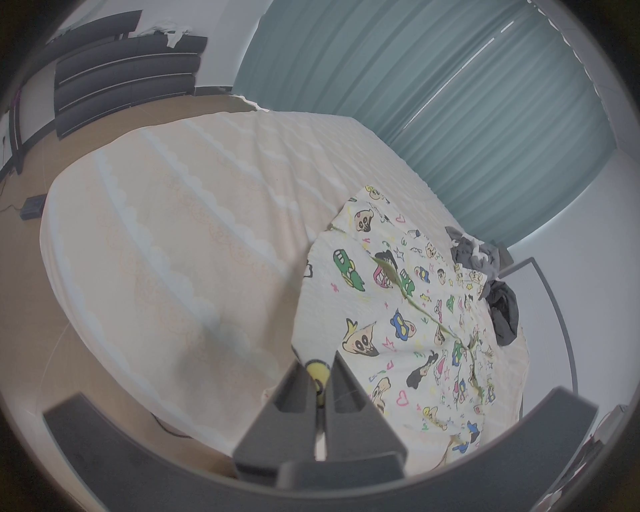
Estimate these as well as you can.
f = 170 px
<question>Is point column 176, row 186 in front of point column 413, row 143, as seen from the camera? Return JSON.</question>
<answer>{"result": true}</answer>
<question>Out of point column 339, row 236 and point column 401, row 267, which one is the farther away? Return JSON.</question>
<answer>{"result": "point column 401, row 267"}</answer>
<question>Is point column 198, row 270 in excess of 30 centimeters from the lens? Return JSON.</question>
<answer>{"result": false}</answer>
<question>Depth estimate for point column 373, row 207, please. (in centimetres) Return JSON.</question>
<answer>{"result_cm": 31.1}</answer>
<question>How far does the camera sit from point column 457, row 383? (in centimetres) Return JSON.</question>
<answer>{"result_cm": 19.7}</answer>
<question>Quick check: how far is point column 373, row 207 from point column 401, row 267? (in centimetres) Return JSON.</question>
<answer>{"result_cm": 12.2}</answer>
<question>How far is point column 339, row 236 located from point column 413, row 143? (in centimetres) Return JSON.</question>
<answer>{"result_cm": 146.4}</answer>
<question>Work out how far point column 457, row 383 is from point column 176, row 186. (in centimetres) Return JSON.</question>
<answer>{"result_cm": 47.9}</answer>
